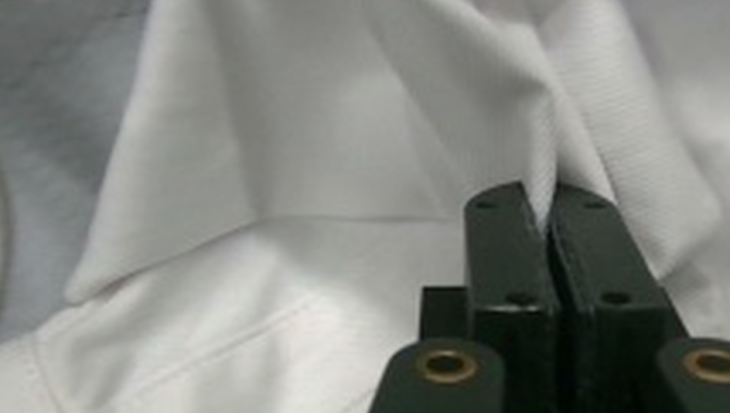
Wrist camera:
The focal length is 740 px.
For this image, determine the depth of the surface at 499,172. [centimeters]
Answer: approximately 12.1 centimeters
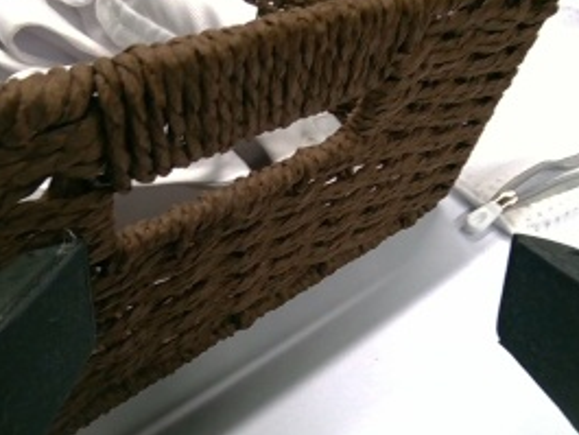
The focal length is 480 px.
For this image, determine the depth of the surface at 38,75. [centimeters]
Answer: approximately 7.8 centimeters
